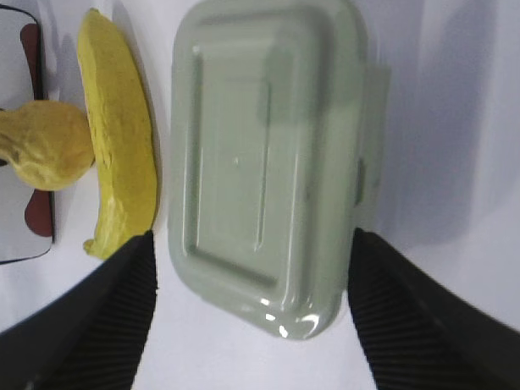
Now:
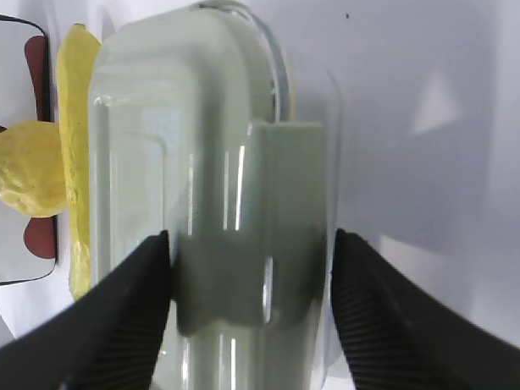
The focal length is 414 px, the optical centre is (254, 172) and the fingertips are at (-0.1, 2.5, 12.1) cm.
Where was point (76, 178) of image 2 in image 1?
[109, 142]
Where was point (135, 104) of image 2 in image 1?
[237, 55]
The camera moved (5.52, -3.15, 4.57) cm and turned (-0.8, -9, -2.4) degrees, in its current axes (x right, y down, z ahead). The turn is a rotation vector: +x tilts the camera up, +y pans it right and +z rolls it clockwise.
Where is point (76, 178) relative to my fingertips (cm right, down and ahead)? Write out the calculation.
Same point in image 1: (109, 142)
Lens distortion: small
With the camera's turn undone = (109, 142) rotated by (0.8, 9, 2.4) degrees = (180, 133)
Parallax in x = 180 - 76 = 104 px
Pixels from centre = 180 - 254 = -74 px
Depth = (focal length * move right - pixels from centre * move ahead) / parallax = (414 * 5.52 - (-74) * 4.57) / 104 = (2285.28 - (-338.18)) / 104 = 2623.46 / 104 = 25.2 cm
Right of the camera = (x - centre x) * depth / focal length = (76 - 254) * 25.2 / 414 = -10.8 cm
Down from the camera = (y - centre y) * depth / focal length = (178 - 172) * 25.2 / 414 = 0.4 cm
From the fingertips = (right, down, depth) - fingertips = (-10.8, 0.4, 25.2) - (-0.1, 2.5, 12.1) = (-10.7, -2.1, 13.1) cm
Would closing now pinch that exact spot? no
